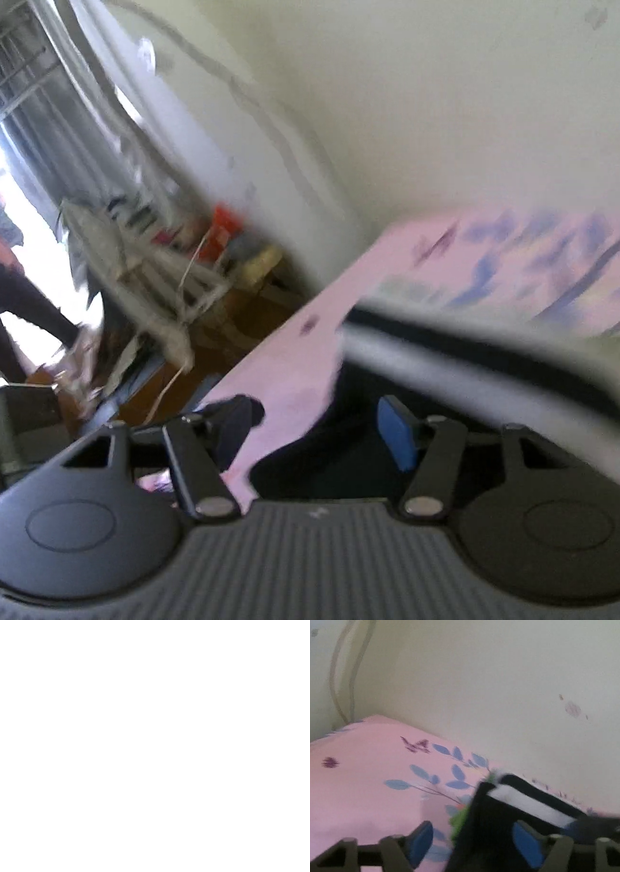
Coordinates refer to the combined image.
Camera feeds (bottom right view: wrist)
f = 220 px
For this image, determine the depth of point column 372, row 774. Report lengths in centimetres. Answer in a sentence.
The camera is separated from point column 372, row 774 by 28.8 cm.

Quick check: how far is the cream wall seen at column 500, row 660 from the pink floral bedsheet seen at column 338, row 796, in centimetres? Answer in a sentence.
The cream wall seen at column 500, row 660 and the pink floral bedsheet seen at column 338, row 796 sit about 40.6 cm from each other.

I need the actual distance from point column 408, row 796 to point column 599, row 704, not the on-screen one. Report lengths in centimetres. Answer in a sentence.
A straight line from point column 408, row 796 to point column 599, row 704 would be 45.6 cm long.

From where the camera stands, is the pink floral bedsheet seen at column 338, row 796 or the cream wall seen at column 500, row 660 closer? Answer in a sentence.
Of the two, the pink floral bedsheet seen at column 338, row 796 and the cream wall seen at column 500, row 660, the one nearest the camera is the pink floral bedsheet.

How far is point column 382, row 812 from where the picture was taken, in centimetres? Answer in a sentence.
The camera is separated from point column 382, row 812 by 23.2 cm.

How much distance separates the camera from point column 599, row 704, in centimetres? Answer in a sentence.
The distance from the camera to point column 599, row 704 comes out to 44.0 cm.

Point column 315, row 672 and point column 408, row 796: which one is nearer to the camera? Answer in a sentence.
Checking point column 315, row 672 against point column 408, row 796, the one with less depth is point column 408, row 796.

